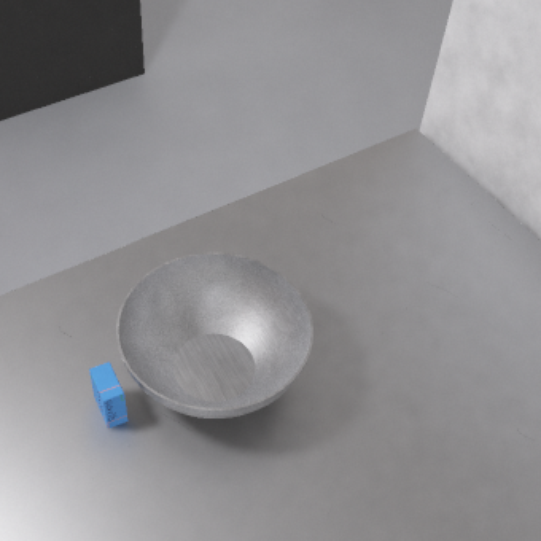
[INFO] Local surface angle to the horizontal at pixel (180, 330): 38°
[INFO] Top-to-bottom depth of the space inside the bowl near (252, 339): 8 centimetres
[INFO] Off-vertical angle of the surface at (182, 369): 89°
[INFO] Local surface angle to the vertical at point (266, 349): 51°
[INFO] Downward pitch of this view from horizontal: 49°
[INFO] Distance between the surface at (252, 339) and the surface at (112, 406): 20 centimetres
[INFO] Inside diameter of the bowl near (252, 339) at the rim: 21 centimetres
